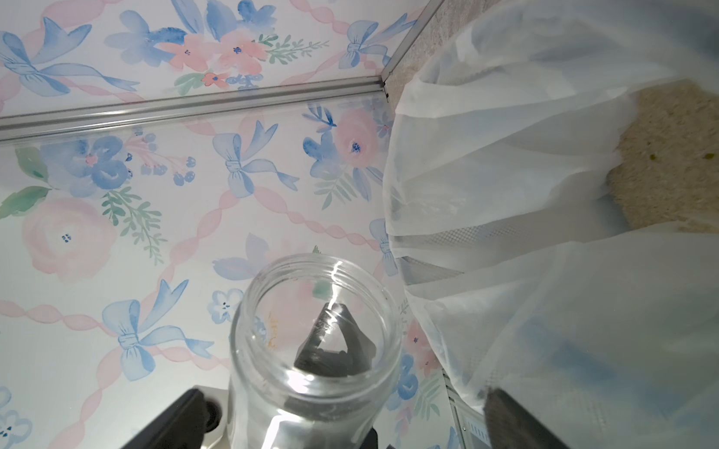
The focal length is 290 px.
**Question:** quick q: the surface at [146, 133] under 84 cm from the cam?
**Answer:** Yes.

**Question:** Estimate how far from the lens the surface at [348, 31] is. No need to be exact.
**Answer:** 59 cm.

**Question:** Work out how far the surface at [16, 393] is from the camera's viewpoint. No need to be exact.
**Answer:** 46 cm.

